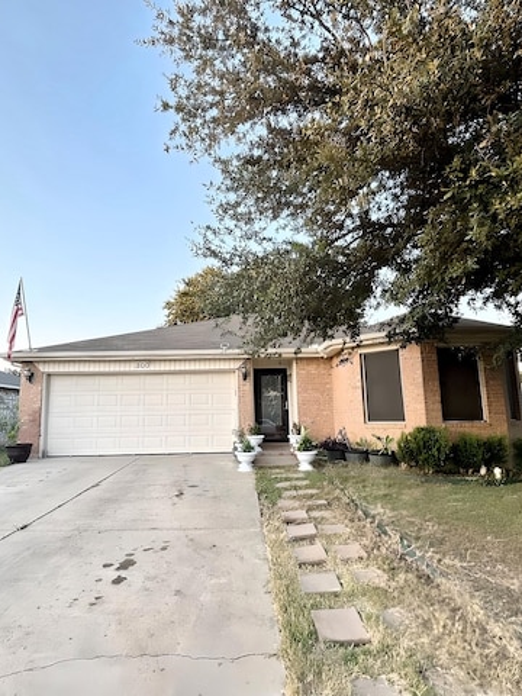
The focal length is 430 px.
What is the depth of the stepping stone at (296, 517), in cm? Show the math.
Edges: (281, 518), (308, 515)
True span ~ 33.3 cm
Apparent span = sqrt((308 - 281)**2 + (518 - 515)**2) = 27 px
Distance from the camera = focal length * true span / apparent span = 430 * 33.3 / 27 = 530.3 cm
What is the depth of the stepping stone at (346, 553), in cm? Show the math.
Edges: (332, 554), (364, 550)
True span ~ 29.7 cm
Apparent span = sqrt((364 - 332)**2 + (554 - 550)**2) = 32 px
Distance from the camera = focal length * true span / apparent span = 430 * 29.7 / 32 = 399.1 cm
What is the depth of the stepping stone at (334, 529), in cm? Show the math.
Edges: (317, 529), (348, 529)
True span ~ 34.7 cm
Apparent span = 348 - 317 = 31 px
Distance from the camera = focal length * true span / apparent span = 430 * 34.7 / 31 = 481.3 cm
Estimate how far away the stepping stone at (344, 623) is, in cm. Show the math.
Edges: (314, 625), (365, 625)
True span ~ 32.1 cm
Apparent span = 365 - 314 = 51 px
Distance from the camera = focal length * true span / apparent span = 430 * 32.1 / 51 = 270.6 cm
